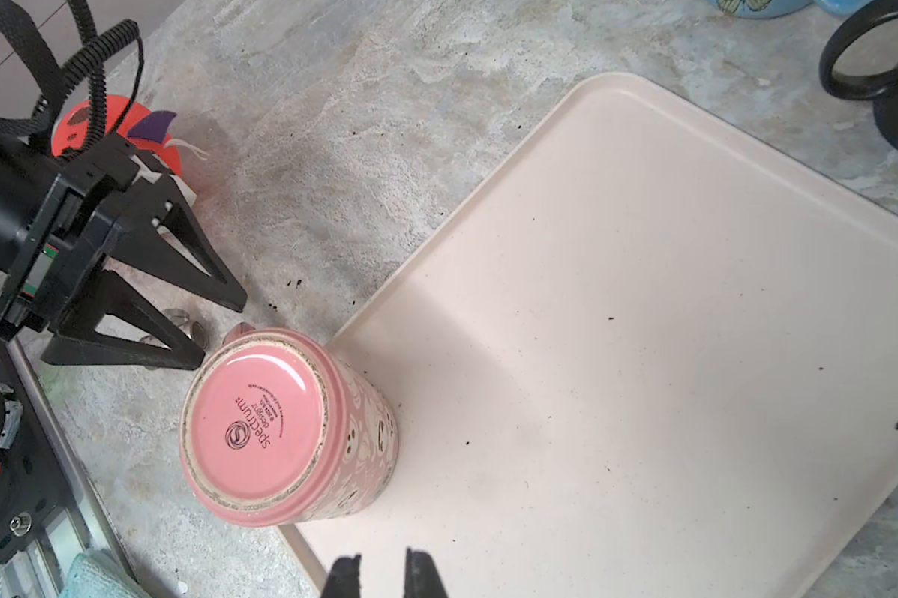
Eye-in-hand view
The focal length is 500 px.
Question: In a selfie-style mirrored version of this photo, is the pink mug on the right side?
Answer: yes

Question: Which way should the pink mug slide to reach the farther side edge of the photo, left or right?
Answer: right

